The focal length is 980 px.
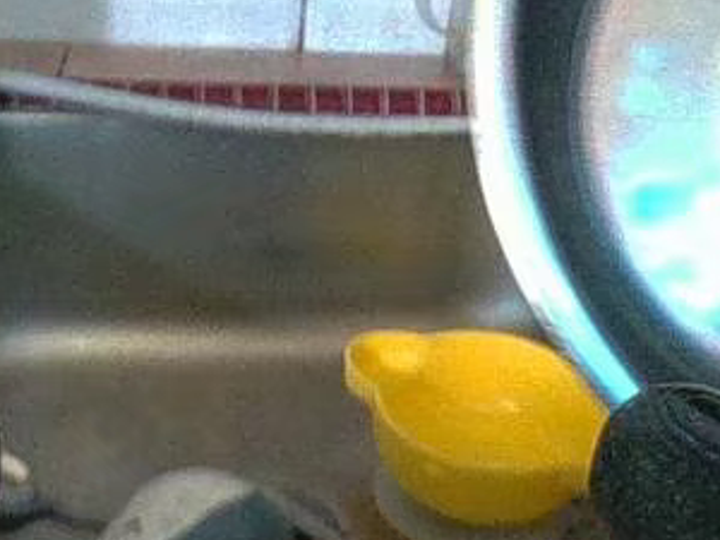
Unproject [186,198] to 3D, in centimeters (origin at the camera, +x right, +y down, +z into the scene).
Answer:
(-9.1, -3.7, 49.9)

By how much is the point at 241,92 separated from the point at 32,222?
0.126 metres

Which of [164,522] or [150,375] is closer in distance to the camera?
[164,522]

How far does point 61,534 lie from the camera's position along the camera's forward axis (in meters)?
0.414

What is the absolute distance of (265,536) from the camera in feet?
1.166

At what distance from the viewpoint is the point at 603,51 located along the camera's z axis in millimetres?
165

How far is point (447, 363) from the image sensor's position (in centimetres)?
48.5

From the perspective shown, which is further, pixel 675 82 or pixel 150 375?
pixel 150 375

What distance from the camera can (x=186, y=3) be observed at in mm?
542

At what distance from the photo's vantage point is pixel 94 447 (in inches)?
18.55

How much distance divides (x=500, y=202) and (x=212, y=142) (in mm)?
368

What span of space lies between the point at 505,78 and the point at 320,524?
1.125 ft

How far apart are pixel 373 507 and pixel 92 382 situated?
16.6 centimetres

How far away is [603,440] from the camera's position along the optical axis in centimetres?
10.5

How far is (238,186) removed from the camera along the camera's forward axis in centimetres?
50.2

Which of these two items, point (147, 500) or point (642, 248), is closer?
point (642, 248)

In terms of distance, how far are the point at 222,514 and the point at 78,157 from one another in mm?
215

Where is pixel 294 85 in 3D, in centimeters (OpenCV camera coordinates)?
(-3.6, -9.5, 51.1)

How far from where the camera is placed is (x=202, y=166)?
493 mm

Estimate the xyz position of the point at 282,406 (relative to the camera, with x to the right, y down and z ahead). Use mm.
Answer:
(-42, 73, 513)

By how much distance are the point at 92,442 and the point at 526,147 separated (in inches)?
15.06

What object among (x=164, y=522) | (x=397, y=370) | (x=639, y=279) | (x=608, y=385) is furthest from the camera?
(x=397, y=370)

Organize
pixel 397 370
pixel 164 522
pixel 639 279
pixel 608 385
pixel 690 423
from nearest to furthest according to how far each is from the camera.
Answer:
1. pixel 690 423
2. pixel 608 385
3. pixel 639 279
4. pixel 164 522
5. pixel 397 370
